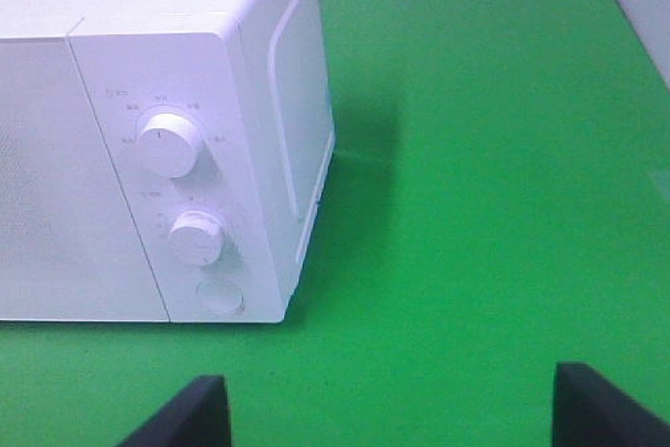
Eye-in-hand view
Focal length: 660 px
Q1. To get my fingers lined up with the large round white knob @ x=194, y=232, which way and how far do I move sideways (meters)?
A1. Left by 0.119 m

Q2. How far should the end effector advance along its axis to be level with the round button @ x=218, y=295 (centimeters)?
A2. 35.3 cm

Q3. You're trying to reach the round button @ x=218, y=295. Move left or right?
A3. Left

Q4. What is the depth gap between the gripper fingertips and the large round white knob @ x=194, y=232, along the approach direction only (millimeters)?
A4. 317 mm

